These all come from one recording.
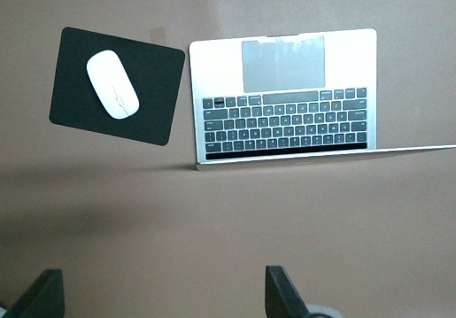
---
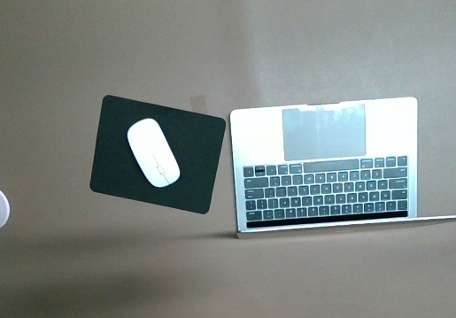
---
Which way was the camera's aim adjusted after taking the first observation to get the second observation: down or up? up
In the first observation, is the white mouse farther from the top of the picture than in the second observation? no
